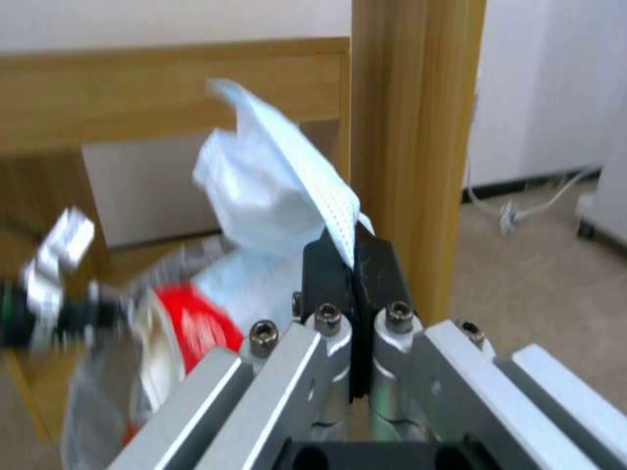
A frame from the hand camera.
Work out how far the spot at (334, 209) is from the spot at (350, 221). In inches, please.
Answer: Looks like 0.3 inches.
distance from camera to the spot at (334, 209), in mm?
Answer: That's 127 millimeters.
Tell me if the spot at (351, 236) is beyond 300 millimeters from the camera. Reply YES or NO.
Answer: NO
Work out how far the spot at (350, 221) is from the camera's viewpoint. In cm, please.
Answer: Close to 12.6 centimeters.
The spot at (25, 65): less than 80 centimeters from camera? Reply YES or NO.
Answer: YES
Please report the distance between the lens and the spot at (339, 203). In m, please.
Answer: About 0.128 meters from the camera.
